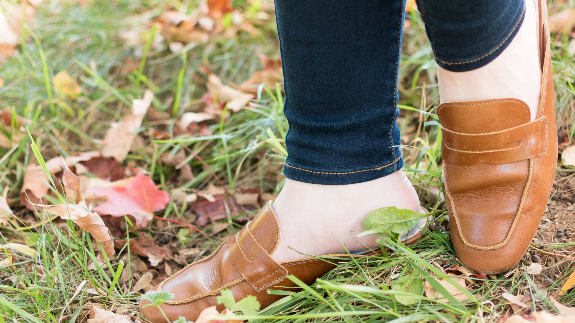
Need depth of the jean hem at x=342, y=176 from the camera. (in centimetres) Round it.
51

